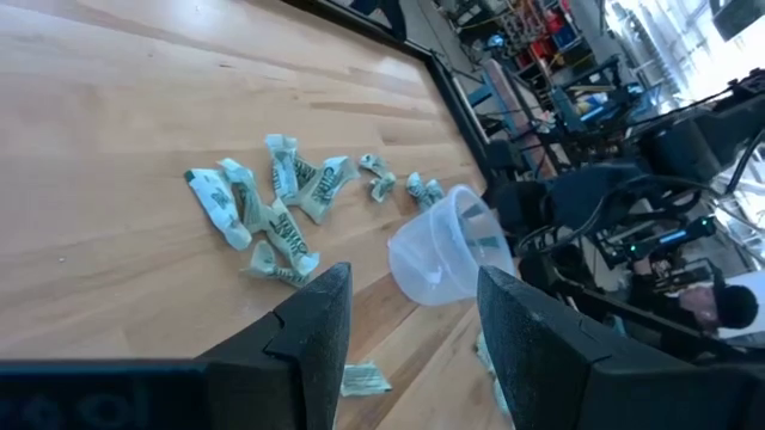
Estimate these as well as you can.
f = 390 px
The separation between the fingertips and the paper located at [206, 179] measures 18.5 cm.
The approach depth from the fingertips to the thin white packet located at [282, 232] is about 15.6 cm.
To reach the thin white packet located at [282, 232], the hand has to go left.
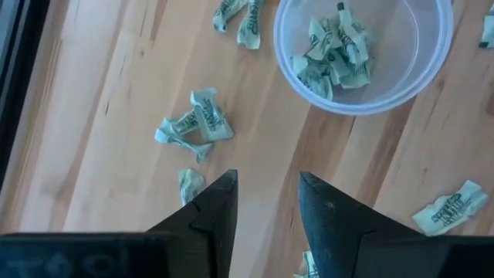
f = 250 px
The separation between the fingertips and the paper located at [457, 207] measures 21.5 cm.
The approach depth from the fingertips to the green-and-white packet located at [248, 35] is about 16.9 cm.
To reach the green-and-white packet located at [248, 35], the hand has to go left.
